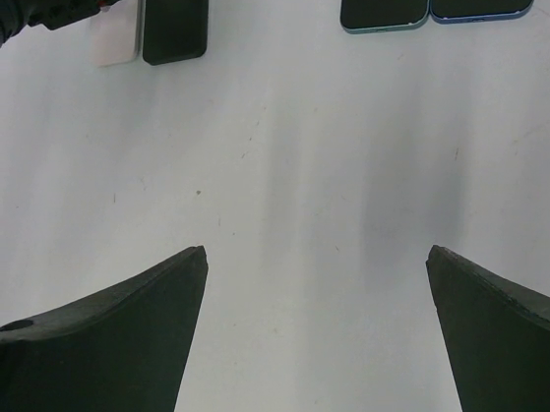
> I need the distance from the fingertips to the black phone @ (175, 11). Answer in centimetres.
33.8 centimetres
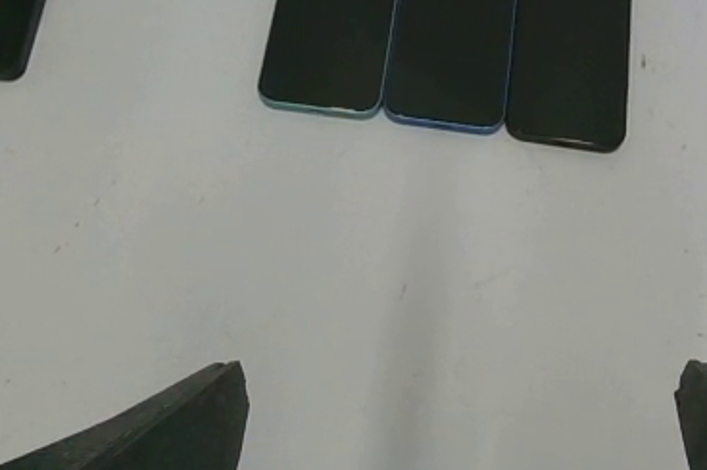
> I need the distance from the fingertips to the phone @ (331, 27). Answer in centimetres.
34.5 centimetres
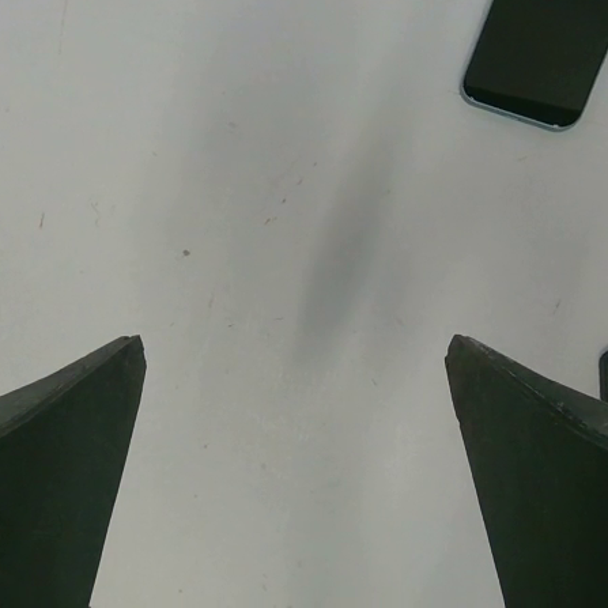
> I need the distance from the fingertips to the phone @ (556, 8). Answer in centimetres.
27.4 centimetres
